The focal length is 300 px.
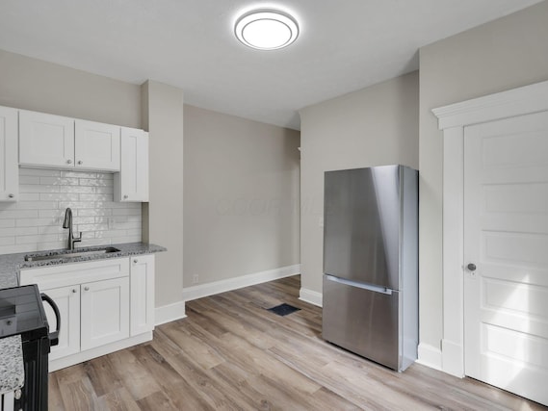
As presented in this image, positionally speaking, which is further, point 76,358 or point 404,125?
point 404,125

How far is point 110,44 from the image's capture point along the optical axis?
2.56 metres

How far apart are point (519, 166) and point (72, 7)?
10.9 ft

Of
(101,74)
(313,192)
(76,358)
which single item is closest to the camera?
(76,358)

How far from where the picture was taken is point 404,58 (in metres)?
2.75

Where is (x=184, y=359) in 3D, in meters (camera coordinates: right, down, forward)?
(-0.79, 1.36, 2.62)

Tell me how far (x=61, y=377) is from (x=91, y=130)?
2.13 meters

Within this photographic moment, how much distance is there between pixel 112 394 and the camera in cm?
215

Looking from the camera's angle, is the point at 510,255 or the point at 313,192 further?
the point at 313,192

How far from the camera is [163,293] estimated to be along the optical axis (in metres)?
3.41

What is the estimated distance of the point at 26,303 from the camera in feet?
4.49

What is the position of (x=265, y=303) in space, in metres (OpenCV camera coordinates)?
(-0.12, 1.34, 4.03)

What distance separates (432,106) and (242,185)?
118 inches

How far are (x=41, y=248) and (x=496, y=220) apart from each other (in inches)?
152

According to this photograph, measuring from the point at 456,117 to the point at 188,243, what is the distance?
3.46m

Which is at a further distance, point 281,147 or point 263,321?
point 281,147

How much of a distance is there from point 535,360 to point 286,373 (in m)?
1.76

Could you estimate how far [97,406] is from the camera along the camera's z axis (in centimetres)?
202

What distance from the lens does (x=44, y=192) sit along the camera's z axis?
9.23ft

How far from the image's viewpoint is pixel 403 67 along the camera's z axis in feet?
9.67

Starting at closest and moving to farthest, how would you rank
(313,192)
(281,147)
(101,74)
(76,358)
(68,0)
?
1. (68,0)
2. (76,358)
3. (101,74)
4. (313,192)
5. (281,147)

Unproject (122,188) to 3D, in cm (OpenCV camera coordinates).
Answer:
(-154, -18, 303)

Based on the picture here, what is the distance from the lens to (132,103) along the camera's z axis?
3.37 m
